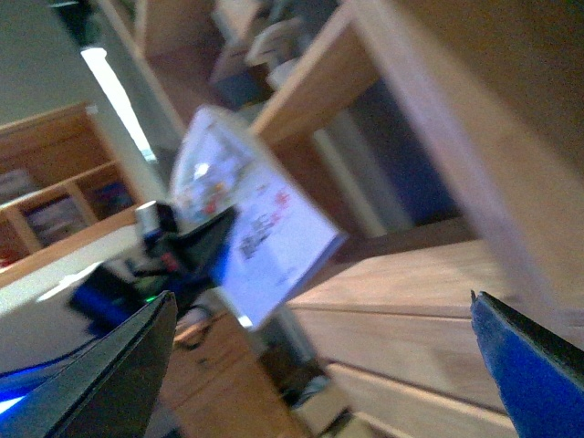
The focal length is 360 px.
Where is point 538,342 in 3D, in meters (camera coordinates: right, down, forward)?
(0.053, 0.025, 0.077)

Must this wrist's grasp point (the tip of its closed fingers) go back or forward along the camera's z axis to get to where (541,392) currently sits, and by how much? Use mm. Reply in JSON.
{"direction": "back", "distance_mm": 24}

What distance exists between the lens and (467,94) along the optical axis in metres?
0.304

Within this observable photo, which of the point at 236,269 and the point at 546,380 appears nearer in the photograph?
the point at 546,380

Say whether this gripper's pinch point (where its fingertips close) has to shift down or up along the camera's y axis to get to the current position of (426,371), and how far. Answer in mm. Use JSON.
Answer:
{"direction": "down", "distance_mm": 195}

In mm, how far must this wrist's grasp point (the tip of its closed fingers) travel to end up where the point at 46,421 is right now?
64

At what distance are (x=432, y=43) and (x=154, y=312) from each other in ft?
1.005

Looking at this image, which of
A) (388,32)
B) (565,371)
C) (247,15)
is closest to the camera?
(565,371)

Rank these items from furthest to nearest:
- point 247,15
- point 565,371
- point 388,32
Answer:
point 247,15 > point 388,32 > point 565,371

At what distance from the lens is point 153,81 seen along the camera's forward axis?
0.841m

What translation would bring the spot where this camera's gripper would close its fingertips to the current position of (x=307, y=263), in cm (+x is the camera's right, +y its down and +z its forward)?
(0.4, 1.0, 19.7)

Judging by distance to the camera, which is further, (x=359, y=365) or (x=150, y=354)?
(x=359, y=365)

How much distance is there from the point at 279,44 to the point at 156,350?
1.730 feet

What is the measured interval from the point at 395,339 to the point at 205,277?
0.327m

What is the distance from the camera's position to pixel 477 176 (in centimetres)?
30.0

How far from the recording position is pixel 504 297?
0.340m

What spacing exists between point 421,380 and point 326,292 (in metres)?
0.233

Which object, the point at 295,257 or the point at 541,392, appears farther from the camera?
the point at 295,257

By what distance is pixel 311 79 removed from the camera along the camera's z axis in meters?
0.462

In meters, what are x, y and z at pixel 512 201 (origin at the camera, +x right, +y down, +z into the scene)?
(0.186, -0.019, 0.304)

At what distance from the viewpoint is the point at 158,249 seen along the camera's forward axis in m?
0.361

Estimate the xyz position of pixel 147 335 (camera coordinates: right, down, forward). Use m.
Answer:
(-0.033, 0.025, 0.082)

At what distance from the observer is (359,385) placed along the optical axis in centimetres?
72.3

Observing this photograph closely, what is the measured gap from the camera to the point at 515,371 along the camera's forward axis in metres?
0.083

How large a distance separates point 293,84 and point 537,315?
14.31 inches

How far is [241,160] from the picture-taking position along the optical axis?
333 mm

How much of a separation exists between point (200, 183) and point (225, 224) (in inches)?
2.20
